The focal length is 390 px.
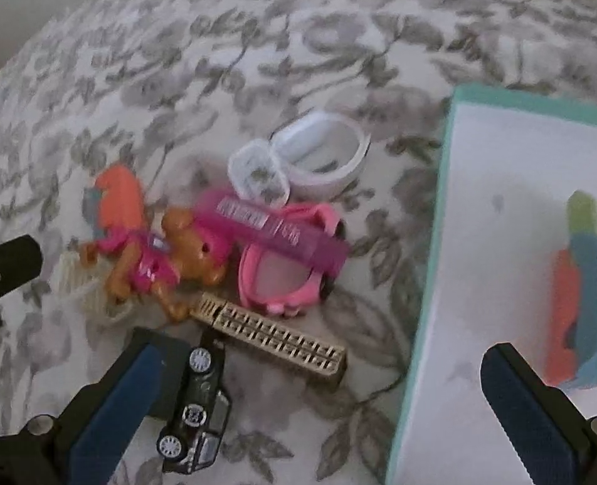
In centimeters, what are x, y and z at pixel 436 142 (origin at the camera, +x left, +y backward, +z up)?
(-8.7, -22.7, 6.3)

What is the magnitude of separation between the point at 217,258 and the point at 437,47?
0.235 metres

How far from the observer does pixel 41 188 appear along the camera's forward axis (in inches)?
12.04

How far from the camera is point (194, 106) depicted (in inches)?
11.77

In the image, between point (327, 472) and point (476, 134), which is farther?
point (476, 134)

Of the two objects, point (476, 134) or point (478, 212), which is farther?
point (476, 134)

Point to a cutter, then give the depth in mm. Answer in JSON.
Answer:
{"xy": [584, 297], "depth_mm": 128}

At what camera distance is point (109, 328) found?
21.9 centimetres

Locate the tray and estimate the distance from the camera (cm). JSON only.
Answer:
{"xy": [443, 290], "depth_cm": 18.2}

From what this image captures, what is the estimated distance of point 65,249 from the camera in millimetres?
260

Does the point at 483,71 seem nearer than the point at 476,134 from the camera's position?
No

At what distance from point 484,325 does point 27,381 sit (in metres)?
0.294

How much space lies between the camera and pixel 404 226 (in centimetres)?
20.6

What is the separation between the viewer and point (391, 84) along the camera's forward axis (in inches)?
10.17

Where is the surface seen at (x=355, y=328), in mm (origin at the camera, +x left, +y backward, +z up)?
(-28, -187, -43)

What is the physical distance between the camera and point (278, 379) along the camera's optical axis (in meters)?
0.184

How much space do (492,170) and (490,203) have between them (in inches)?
0.93

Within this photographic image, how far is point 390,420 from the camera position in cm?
16.2

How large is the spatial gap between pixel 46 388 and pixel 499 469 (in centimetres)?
27.1
